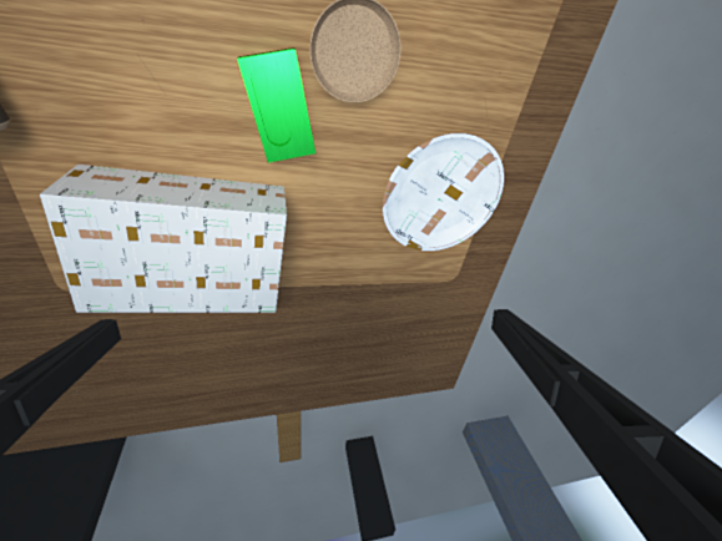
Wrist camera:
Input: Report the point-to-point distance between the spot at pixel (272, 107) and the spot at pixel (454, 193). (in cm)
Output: Around 24 centimetres.
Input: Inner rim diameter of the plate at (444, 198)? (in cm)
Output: Around 15 centimetres.
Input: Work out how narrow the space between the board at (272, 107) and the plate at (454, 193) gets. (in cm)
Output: Around 9 centimetres.
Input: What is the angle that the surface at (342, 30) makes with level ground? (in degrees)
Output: Around 0 deg.
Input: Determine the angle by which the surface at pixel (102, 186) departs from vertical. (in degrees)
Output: Around 0 deg.
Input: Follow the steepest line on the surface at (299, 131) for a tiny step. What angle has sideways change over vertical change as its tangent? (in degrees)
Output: Around 90 deg.
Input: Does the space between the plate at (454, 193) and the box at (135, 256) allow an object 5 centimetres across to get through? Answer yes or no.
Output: Yes.
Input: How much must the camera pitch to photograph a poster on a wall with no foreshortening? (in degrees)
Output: Around 50 deg.
